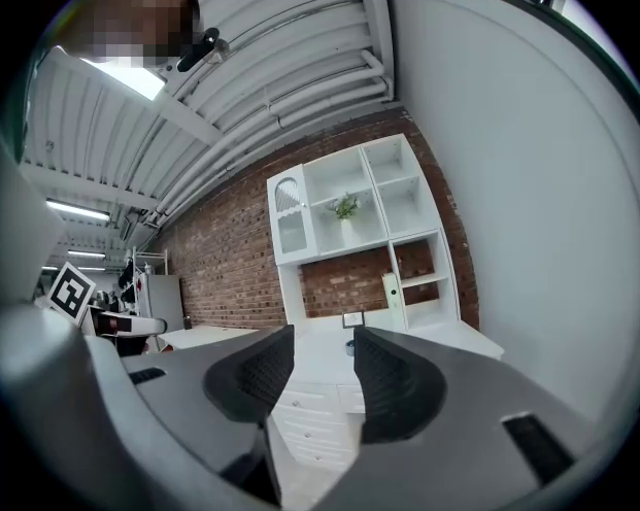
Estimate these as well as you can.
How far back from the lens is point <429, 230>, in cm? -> 71.8
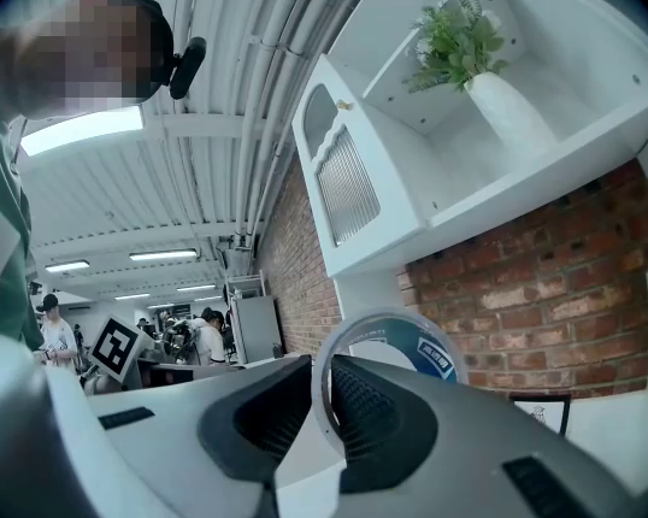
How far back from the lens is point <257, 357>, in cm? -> 205.2
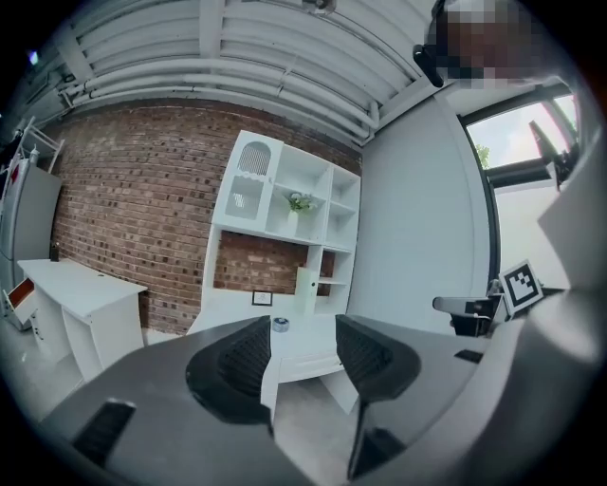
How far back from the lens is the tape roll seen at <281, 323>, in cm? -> 74.3
